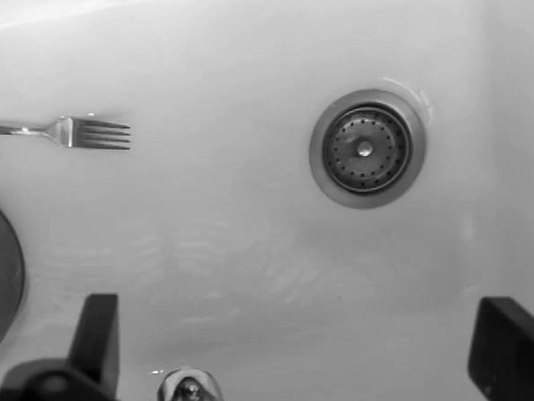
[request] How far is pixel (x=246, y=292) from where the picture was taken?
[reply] 65.8 cm
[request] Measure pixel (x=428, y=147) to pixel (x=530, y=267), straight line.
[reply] 14.3 cm
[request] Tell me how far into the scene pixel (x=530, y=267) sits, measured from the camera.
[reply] 64.1 cm
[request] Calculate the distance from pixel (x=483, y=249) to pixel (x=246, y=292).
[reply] 23.4 cm
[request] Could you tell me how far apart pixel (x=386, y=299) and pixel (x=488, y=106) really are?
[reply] 20.5 cm
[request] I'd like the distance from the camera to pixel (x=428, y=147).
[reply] 66.9 cm
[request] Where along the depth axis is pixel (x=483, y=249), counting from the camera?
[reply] 68.5 cm
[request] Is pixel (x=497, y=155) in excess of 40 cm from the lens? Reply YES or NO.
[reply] YES
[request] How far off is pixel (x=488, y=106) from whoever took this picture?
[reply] 65.7 cm
